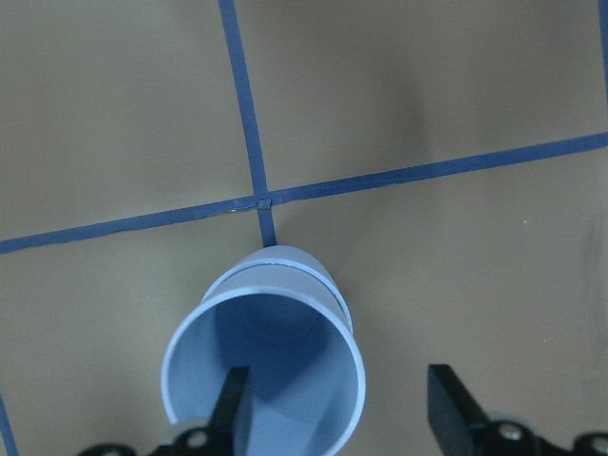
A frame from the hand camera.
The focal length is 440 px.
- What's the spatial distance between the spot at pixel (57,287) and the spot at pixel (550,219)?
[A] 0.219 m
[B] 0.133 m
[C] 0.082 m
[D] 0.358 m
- D
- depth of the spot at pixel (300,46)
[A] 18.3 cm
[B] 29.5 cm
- B
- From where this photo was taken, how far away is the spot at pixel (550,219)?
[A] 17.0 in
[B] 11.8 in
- B
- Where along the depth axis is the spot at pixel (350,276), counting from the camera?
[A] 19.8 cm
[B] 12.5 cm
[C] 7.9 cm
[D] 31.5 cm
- D
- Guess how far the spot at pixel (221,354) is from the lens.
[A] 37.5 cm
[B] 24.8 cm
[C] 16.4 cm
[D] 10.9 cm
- B
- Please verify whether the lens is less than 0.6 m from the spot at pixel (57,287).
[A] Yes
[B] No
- A
